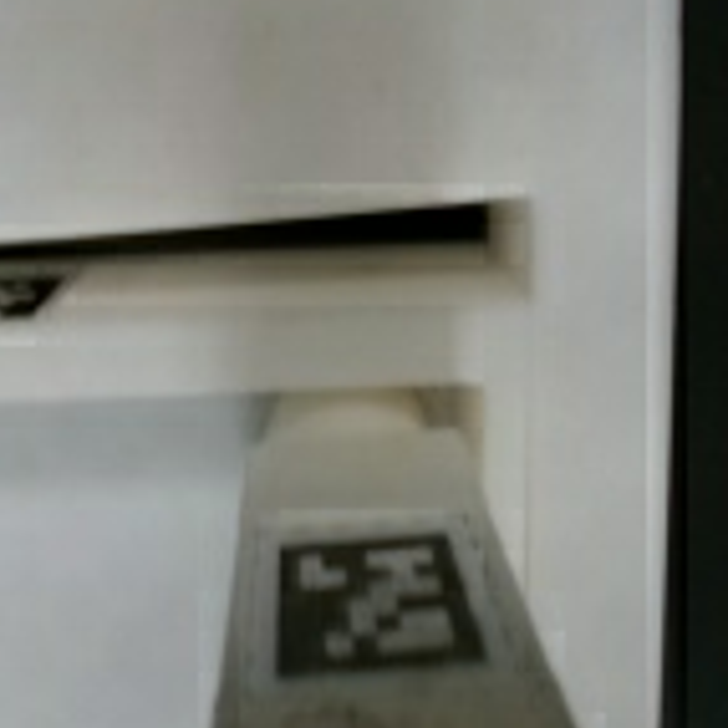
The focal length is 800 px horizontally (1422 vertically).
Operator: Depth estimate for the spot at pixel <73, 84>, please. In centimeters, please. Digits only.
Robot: 10.4
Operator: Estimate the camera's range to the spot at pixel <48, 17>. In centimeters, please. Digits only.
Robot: 10.3
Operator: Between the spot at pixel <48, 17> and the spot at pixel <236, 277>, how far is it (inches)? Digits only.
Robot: 1.3
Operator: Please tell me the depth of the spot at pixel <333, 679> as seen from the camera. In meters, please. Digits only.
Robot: 0.071
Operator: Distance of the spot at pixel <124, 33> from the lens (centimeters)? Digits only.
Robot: 10.4
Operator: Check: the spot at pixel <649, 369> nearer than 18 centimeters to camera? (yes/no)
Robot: yes
